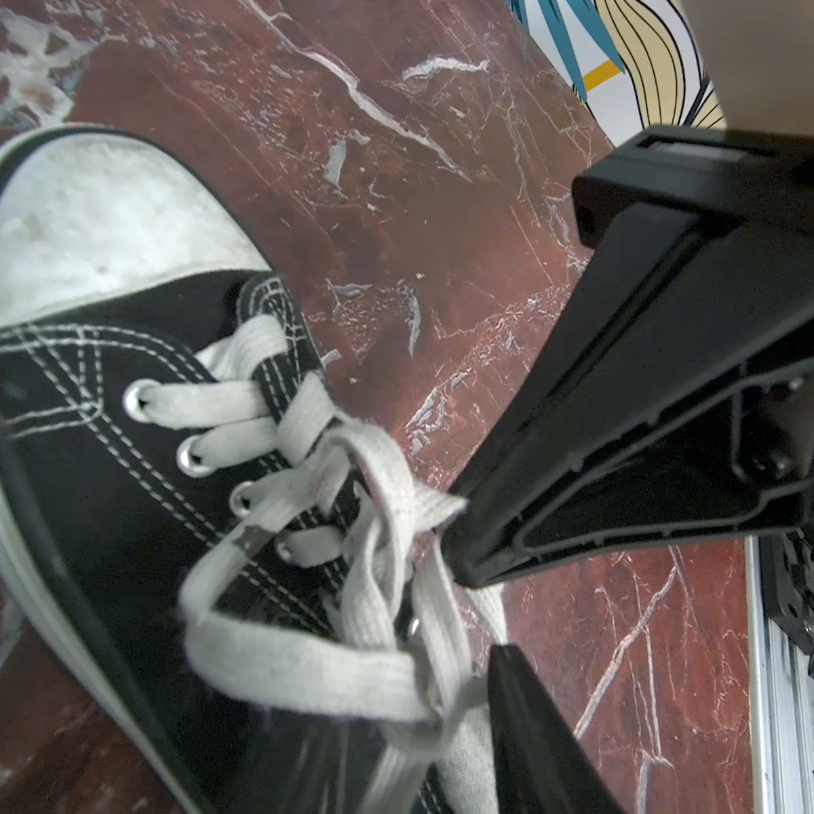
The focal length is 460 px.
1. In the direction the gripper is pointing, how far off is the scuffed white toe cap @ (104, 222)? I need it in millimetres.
Roughly 56 mm ahead of the tips.
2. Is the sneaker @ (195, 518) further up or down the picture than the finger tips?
The sneaker @ (195, 518) is further up in the picture.
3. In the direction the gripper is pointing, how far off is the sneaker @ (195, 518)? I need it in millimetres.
Roughly 26 mm ahead of the tips.
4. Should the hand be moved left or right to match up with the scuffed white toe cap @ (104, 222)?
My answer: left.
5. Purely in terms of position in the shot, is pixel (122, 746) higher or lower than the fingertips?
In the shot, pixel (122, 746) appears lower than the fingertips.
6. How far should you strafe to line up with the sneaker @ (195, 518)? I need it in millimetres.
Just about 55 mm to the left.
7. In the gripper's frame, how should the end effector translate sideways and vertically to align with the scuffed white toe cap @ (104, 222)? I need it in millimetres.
It's 77 mm to the left and 75 mm up.
